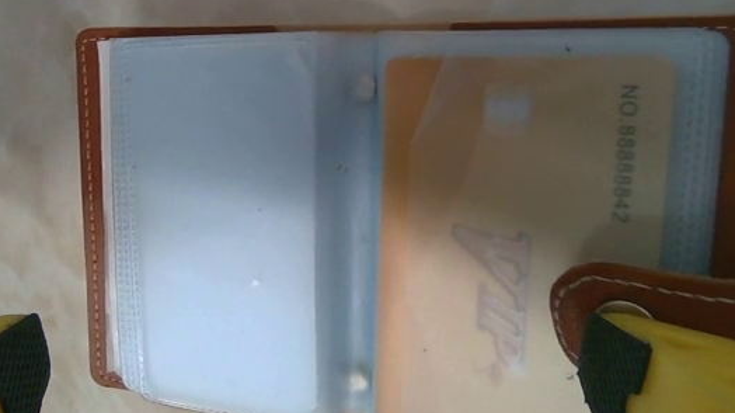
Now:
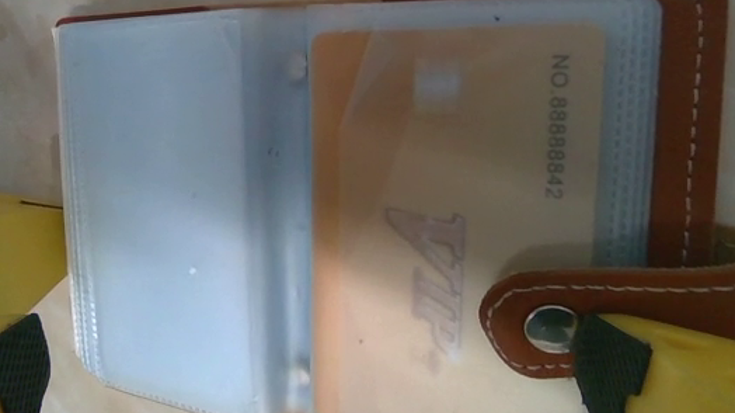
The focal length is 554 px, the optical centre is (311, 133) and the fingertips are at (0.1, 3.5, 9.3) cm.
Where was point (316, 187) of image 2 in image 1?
[385, 202]
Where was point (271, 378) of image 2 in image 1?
[331, 383]
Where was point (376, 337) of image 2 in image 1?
[440, 347]
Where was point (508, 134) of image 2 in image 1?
[580, 158]
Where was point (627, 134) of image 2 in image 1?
[695, 162]
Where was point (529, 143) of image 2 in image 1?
[597, 167]
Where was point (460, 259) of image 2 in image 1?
[525, 275]
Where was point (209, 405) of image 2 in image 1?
[265, 412]
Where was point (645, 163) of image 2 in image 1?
[711, 191]
